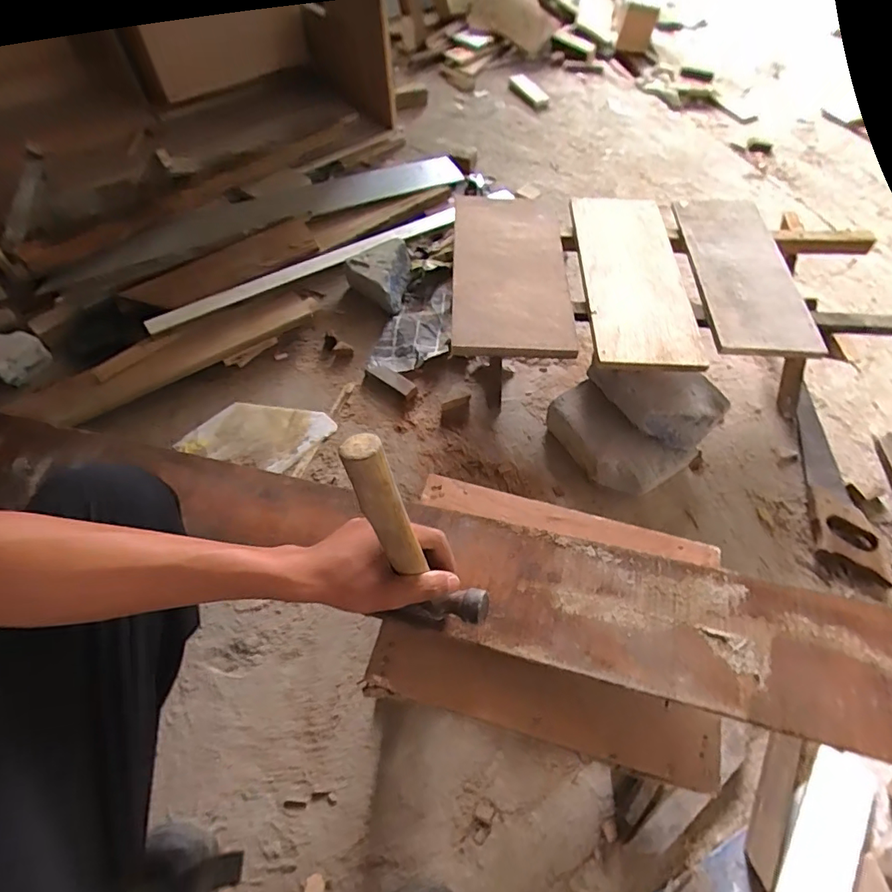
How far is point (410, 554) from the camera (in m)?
0.375
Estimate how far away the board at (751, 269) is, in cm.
78.6
